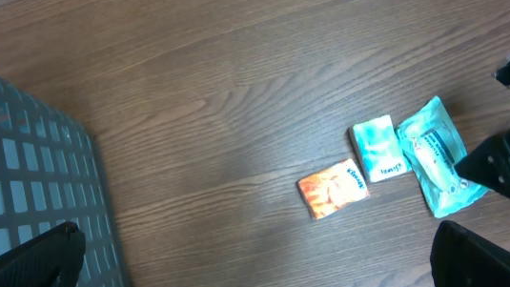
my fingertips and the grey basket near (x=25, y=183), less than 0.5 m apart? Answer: Yes.
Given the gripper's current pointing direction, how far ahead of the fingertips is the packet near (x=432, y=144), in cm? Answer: 25.9 cm.
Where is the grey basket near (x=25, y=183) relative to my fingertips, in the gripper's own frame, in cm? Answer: 18.5 cm left, 8.0 cm down, 13.8 cm forward.
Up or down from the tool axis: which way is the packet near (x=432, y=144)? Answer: Down.
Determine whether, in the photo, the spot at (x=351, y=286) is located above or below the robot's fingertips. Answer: Below.
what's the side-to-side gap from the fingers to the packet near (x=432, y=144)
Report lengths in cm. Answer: 22.5 cm right.
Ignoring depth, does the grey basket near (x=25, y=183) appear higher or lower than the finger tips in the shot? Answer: Higher.
